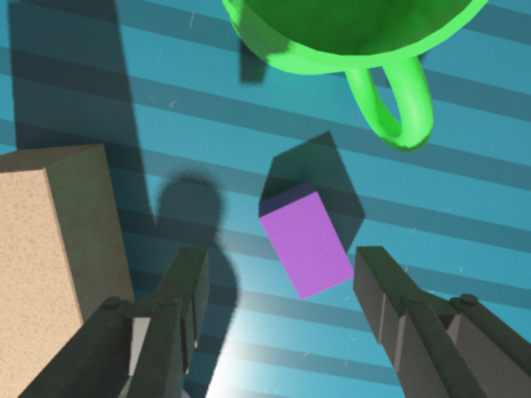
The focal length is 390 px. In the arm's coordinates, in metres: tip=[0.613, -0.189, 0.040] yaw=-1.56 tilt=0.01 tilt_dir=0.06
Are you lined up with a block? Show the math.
Block: pixel (304, 240)
Going straight down, the gripper lands at: (276, 227)
Offset right in the image ~ 0.015 m
Offset up in the image ~ -0.006 m
Image right, in the arm's axes = (cos(yaw), sin(yaw)) = (cos(-1.56), sin(-1.56)) = (0.011, -1.000)
Image up, in the arm's axes = (-sin(yaw), cos(yaw)) = (1.000, 0.011)
Move = offset right * image right + offset up * image up = 0.015 * (0.011, -1.000) + (-0.006) * (1.000, 0.011) = (-0.006, -0.015) m
Target = tip + move = (0.613, -0.189) + (-0.006, -0.015) = (0.607, -0.204) m
Distance to move = sqrt((-0.006)**2 + (-0.015)**2) = 0.016 m
Lined up (within 0.02 m)? 0.016 < 0.02, so yes
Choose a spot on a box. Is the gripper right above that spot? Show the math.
Box: pixel (54, 254)
Going straight down, the gripper lands at: (276, 227)
Offset right in the image ~ -0.091 m
Offset up in the image ~ 0.003 m
Image right, in the arm's axes = (cos(yaw), sin(yaw)) = (cos(-1.56), sin(-1.56)) = (0.011, -1.000)
Image up, in the arm's axes = (-sin(yaw), cos(yaw)) = (1.000, 0.011)
Move = offset right * image right + offset up * image up = -0.091 * (0.011, -1.000) + 0.003 * (1.000, 0.011) = (0.002, 0.091) m
Target = tip + move = (0.613, -0.189) + (0.002, 0.091) = (0.615, -0.098) m
Distance to move = sqrt(0.002**2 + 0.091**2) = 0.091 m
Lined up (within 0.02 m)? 0.091 >= 0.02, so no
